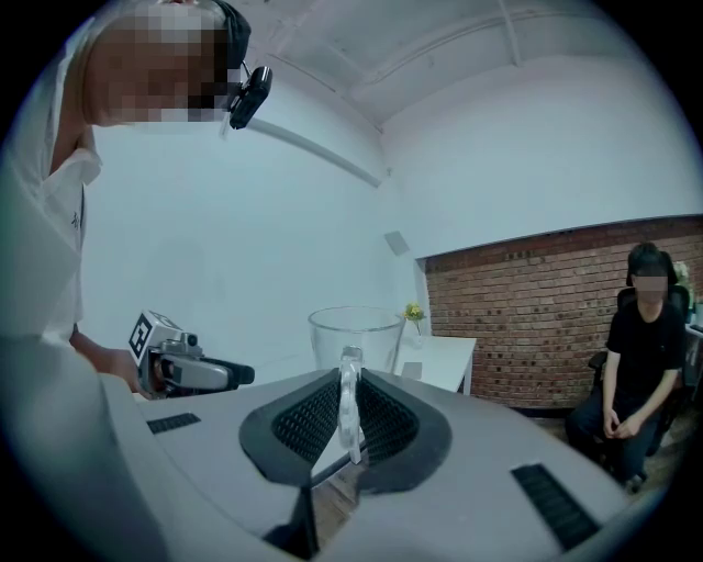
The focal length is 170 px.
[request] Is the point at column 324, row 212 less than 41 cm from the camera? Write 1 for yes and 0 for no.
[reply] 0
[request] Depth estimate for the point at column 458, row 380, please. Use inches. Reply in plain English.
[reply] Relative to the camera, the point at column 458, row 380 sits at a depth of 22.1 in.
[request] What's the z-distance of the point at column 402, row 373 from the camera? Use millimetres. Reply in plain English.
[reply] The camera sees the point at column 402, row 373 at a depth of 686 mm.
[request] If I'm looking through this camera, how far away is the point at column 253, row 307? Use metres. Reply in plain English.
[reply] Looking through the camera, the point at column 253, row 307 is about 0.602 m away.
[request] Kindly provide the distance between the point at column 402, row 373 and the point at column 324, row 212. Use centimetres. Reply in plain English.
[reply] Measured in 3D, the distance from the point at column 402, row 373 to the point at column 324, row 212 is 94.1 cm.
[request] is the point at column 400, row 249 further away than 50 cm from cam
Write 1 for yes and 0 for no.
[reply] 1
